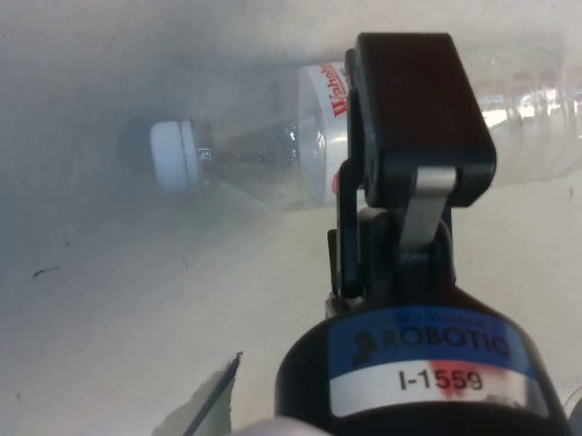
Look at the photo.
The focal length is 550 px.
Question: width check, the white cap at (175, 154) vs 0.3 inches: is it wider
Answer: yes

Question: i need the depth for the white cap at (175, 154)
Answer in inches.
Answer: 9.6 inches

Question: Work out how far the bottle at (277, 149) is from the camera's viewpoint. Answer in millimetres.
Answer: 244 millimetres

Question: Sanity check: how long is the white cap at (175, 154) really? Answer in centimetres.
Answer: 3.1 centimetres

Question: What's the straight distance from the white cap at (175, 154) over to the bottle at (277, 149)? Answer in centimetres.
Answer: 4.5 centimetres

